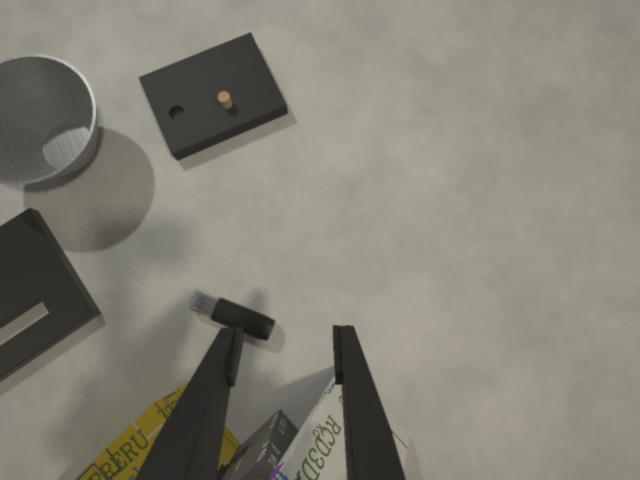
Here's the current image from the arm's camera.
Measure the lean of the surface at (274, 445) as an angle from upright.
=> Roughly 0 degrees.
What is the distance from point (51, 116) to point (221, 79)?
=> Roughly 11.5 cm.
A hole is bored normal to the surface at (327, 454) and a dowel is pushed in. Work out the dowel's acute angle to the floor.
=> Roughly 28 degrees.
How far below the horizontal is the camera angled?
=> Roughly 80 degrees.
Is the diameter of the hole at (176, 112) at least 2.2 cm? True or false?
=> False.
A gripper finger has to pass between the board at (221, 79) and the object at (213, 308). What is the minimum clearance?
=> Roughly 9.0 cm.
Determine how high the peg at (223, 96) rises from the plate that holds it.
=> Roughly 0.9 cm.
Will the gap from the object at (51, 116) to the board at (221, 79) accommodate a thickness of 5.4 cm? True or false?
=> False.
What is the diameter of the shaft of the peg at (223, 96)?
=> Roughly 0.7 cm.
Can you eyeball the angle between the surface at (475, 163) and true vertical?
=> Roughly 90 degrees.
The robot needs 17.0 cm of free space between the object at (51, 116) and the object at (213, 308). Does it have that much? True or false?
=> False.
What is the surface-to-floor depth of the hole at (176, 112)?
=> Roughly 0.4 cm.
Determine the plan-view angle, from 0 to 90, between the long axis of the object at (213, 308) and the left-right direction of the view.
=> Roughly 21 degrees.
